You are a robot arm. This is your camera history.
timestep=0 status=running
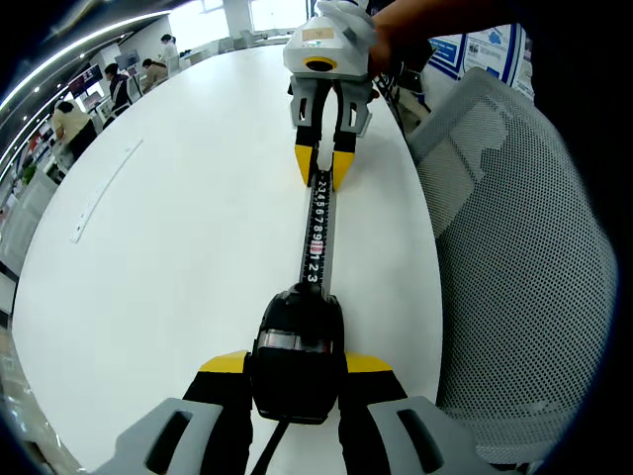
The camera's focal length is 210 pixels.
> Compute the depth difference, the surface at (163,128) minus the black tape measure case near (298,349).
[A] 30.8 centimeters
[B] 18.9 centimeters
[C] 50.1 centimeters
A
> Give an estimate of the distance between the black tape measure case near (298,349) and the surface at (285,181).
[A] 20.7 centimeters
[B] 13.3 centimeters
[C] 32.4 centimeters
A
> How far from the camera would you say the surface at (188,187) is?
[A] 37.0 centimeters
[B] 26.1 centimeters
B
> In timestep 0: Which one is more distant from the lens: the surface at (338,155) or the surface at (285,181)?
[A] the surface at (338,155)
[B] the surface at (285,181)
B
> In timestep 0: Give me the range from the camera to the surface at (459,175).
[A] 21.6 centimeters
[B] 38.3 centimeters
A
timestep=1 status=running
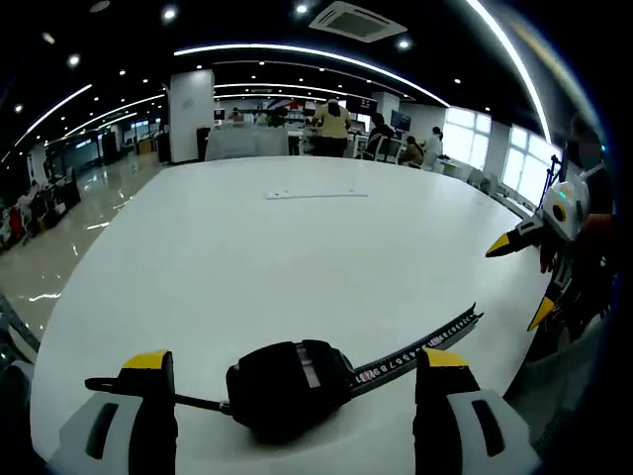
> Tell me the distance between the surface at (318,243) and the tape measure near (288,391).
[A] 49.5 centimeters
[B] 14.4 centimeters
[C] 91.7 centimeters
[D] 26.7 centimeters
D
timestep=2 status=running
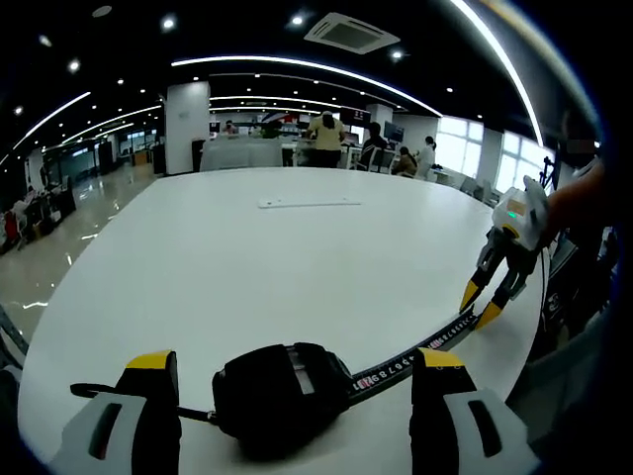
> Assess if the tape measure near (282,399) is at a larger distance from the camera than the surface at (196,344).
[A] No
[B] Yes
A
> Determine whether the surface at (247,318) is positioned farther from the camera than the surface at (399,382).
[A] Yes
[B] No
A
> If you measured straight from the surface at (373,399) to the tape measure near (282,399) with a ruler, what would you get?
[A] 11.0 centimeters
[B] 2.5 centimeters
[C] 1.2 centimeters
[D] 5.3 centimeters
A
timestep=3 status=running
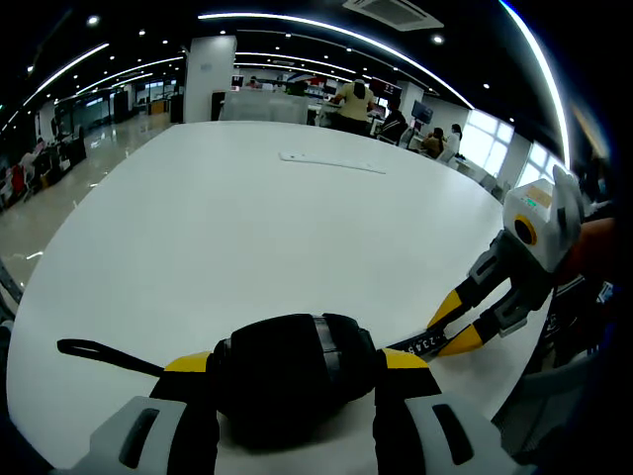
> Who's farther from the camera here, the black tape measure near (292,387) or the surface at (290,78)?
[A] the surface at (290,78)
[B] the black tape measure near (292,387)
A
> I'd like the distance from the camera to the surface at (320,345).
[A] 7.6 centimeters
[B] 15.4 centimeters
A
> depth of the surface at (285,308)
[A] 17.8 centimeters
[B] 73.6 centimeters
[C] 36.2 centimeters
A
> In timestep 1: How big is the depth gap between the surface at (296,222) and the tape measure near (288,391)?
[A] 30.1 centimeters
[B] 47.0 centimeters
A
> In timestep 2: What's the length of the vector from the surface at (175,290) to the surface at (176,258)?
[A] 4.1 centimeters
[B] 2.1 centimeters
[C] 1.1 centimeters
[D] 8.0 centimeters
D
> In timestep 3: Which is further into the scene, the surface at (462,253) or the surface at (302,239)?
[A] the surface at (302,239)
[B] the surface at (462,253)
B
